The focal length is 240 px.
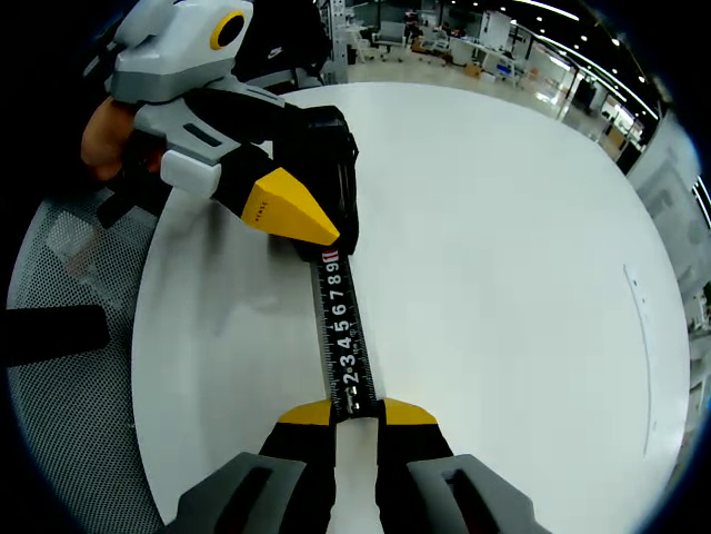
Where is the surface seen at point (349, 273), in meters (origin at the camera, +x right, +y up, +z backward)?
(-0.005, 0.006, -0.139)

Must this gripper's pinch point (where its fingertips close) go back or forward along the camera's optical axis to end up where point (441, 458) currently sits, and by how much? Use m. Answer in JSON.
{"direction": "back", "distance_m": 0.071}

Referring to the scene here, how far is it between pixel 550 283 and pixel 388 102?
0.32 metres

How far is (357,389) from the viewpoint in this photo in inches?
4.28

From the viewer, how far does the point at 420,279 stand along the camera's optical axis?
157 mm

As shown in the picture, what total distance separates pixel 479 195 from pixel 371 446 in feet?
0.73

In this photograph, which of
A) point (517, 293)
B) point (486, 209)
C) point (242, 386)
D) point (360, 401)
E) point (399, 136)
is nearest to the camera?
point (360, 401)

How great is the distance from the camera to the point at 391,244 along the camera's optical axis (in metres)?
0.17

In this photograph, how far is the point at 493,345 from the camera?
0.453 feet

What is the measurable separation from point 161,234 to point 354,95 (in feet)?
1.14

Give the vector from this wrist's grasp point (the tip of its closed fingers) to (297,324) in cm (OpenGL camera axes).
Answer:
(-4.3, 3.6, -2.1)

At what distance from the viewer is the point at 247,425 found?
4.69 inches

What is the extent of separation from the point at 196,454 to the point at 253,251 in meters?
0.17

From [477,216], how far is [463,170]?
0.06m

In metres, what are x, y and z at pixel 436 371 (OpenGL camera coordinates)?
(0.048, -0.054, -0.133)

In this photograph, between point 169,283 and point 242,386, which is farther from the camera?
point 169,283

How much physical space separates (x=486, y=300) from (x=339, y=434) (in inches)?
5.20

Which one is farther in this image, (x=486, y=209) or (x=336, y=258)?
(x=486, y=209)

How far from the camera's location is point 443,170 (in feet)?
0.66

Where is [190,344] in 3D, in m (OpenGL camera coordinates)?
(-0.125, -0.045, -0.139)

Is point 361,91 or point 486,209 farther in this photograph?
point 361,91

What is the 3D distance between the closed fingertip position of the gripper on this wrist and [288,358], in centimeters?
5.1

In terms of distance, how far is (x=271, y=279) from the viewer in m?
0.16

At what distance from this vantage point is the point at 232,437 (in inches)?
4.51

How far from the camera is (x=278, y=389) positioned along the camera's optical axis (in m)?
0.13

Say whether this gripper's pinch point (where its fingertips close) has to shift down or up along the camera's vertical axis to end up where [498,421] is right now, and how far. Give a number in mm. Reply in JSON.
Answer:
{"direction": "down", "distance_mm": 30}

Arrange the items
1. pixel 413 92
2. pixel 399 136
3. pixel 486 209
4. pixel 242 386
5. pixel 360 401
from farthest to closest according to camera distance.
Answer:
pixel 413 92
pixel 399 136
pixel 486 209
pixel 242 386
pixel 360 401
